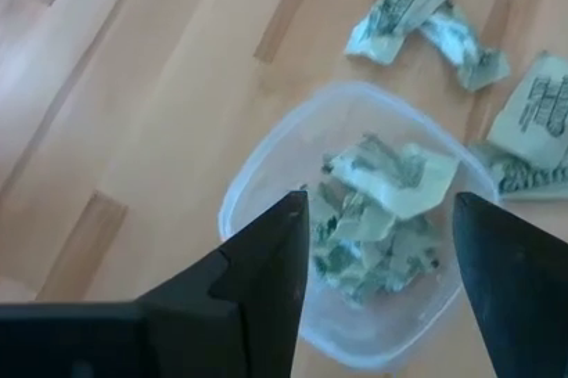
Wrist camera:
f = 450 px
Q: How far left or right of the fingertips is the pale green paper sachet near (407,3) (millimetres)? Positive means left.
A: -22
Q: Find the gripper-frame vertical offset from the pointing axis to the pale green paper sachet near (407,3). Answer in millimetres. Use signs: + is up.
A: 40
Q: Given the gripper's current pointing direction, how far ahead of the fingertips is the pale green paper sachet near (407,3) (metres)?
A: 0.13
